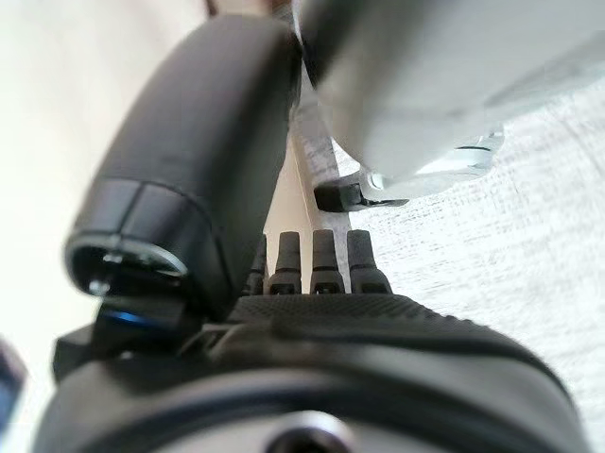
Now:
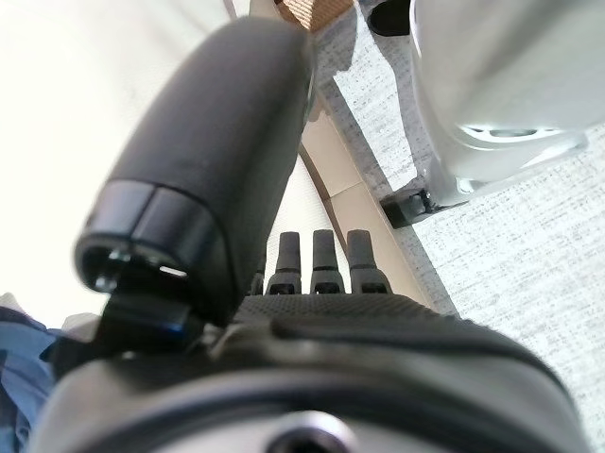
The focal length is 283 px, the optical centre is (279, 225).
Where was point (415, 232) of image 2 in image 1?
[350, 222]
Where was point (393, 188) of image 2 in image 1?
[341, 174]
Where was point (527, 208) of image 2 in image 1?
[454, 222]
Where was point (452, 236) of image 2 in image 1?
[380, 233]
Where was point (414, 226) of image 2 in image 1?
[350, 215]
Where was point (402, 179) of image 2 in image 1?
[351, 168]
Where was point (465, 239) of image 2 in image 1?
[391, 239]
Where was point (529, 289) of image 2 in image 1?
[437, 298]
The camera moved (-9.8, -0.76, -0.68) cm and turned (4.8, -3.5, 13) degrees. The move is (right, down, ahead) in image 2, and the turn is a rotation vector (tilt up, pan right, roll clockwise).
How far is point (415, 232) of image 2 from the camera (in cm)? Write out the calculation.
In image 1: (350, 222)
Lens distortion: small
With the camera's turn undone = (350, 222) rotated by (-4.8, 3.5, -13) degrees = (369, 228)
Shift in x = 369 - 415 = -46 px
Pixels from centre = 369 - 279 = 90 px
Depth = (focal length * move right - pixels from centre * move ahead) / shift = (283 * (-9.8) - 90 * (-0.68)) / (-46) = (-2773.4 - (-61.2)) / (-46) = -2712.2 / (-46) = 59.0 cm
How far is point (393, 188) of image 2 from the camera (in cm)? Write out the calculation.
In image 1: (341, 174)
Lens distortion: small
With the camera's turn undone = (341, 174) rotated by (-4.8, 3.5, -13) degrees = (348, 183)
Shift in x = 348 - 393 = -45 px
Pixels from centre = 348 - 279 = 69 px
Depth = (focal length * move right - pixels from centre * move ahead) / shift = (283 * (-9.8) - 69 * (-0.68)) / (-45) = (-2773.4 - (-46.92)) / (-45) = -2726.48 / (-45) = 60.6 cm
